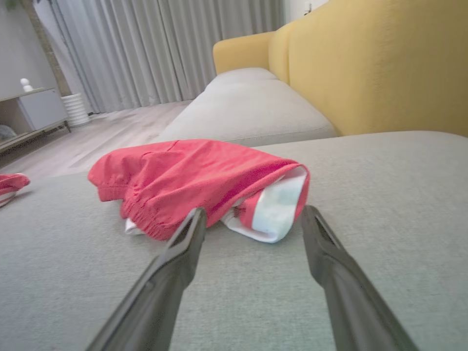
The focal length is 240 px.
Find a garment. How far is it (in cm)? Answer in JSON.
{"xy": [168, 177], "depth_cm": 23.0}
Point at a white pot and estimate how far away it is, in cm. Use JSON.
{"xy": [73, 101], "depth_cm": 286.8}
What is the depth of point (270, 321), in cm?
17.2
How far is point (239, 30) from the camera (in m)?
3.250
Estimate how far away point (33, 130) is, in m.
2.246
